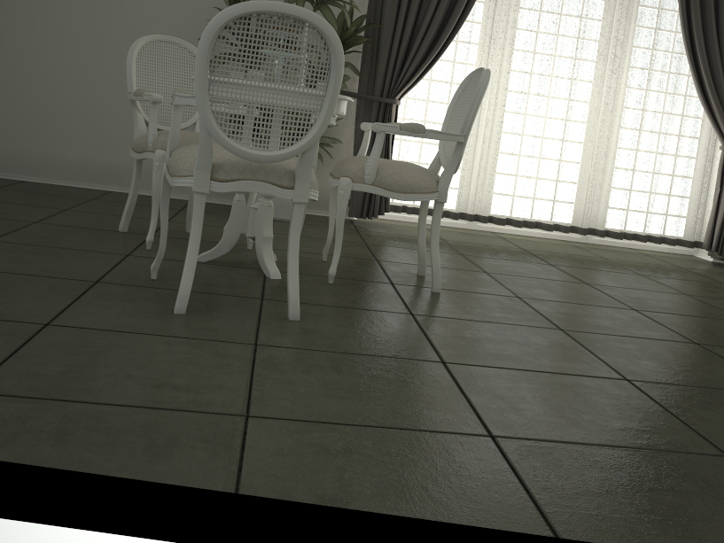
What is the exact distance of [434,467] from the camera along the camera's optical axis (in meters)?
1.71

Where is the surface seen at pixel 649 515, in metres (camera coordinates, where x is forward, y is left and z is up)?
(1.62, -0.57, -0.49)

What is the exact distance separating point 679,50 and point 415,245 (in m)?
2.82

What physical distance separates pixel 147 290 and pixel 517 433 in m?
1.56

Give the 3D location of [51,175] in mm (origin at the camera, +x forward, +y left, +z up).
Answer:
(5792, 2295, 709)

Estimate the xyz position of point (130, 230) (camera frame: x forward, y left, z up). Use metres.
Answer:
(4.19, 1.23, 0.22)

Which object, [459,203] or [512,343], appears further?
[459,203]

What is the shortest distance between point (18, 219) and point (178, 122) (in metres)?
1.66

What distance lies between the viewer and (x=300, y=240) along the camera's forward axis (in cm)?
463

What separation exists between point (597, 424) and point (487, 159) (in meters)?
4.16

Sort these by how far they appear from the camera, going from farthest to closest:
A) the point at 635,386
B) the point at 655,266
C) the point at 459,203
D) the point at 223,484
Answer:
the point at 459,203, the point at 655,266, the point at 635,386, the point at 223,484

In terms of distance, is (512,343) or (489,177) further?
(489,177)

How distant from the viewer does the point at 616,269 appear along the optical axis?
516 centimetres

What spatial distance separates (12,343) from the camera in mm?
2152

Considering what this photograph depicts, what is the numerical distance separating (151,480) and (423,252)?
8.51 ft

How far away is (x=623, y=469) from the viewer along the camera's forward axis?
1.83 m

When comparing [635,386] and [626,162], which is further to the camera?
[626,162]

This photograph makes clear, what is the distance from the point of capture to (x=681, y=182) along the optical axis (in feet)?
20.3

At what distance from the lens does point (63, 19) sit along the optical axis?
220 inches

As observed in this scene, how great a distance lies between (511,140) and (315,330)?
148 inches

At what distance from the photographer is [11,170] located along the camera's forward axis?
5.76 metres

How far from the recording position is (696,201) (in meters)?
6.21

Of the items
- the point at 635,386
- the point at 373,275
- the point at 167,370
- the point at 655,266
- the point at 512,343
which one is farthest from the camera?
the point at 655,266
